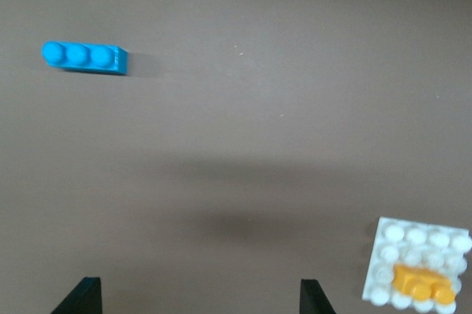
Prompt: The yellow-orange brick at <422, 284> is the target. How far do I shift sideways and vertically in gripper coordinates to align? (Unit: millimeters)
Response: right by 271 / down by 128

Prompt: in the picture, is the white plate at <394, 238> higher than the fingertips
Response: Yes

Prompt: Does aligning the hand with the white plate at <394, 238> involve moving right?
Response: Yes

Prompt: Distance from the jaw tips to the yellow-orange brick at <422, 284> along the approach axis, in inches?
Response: 10.4

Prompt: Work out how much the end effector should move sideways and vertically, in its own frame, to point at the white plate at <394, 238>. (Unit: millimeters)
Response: right by 247 / down by 74

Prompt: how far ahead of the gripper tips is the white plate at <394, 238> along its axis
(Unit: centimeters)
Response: 29.7

